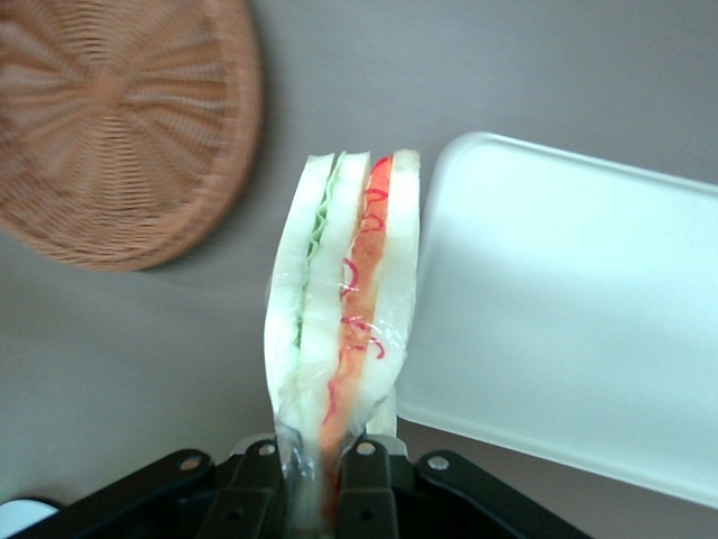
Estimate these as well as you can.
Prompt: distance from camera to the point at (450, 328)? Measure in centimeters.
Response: 38.8

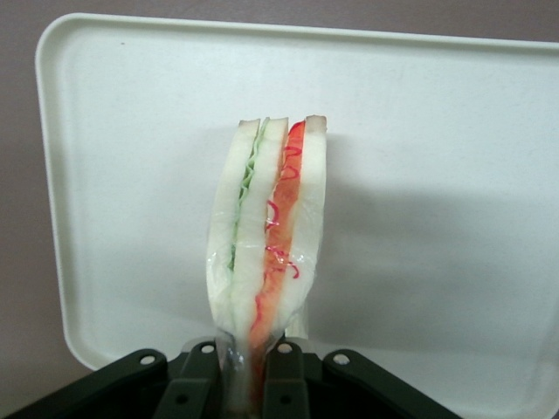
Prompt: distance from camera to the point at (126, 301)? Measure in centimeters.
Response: 27.0

